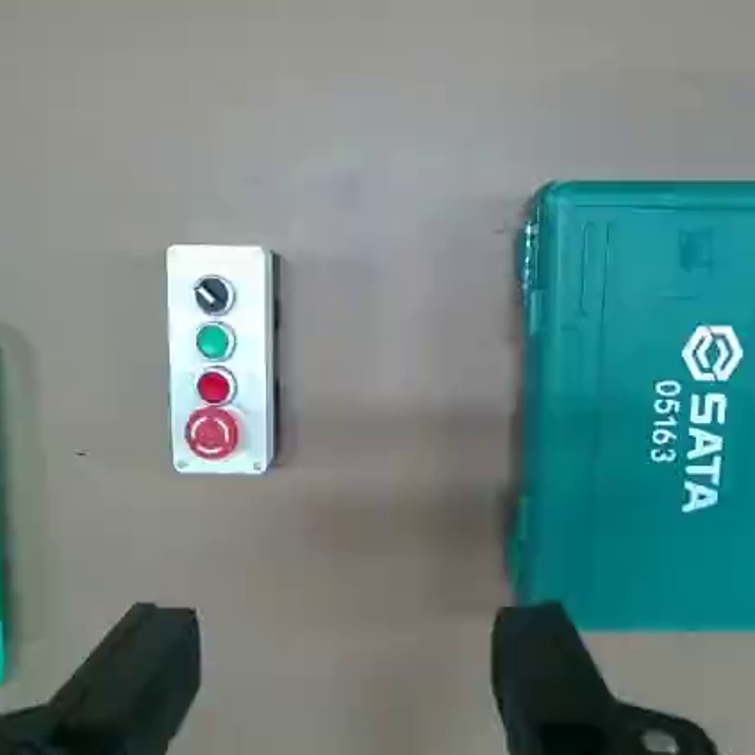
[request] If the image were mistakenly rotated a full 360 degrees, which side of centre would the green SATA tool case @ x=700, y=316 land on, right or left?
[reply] right
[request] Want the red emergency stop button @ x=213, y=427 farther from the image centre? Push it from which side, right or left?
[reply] right
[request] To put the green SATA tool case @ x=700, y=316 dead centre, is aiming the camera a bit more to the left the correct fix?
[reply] no
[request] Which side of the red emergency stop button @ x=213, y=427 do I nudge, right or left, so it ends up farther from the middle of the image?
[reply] right
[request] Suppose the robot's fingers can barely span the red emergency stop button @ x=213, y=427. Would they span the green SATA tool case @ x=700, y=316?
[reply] no
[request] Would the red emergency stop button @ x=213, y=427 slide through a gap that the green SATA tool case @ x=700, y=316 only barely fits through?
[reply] yes
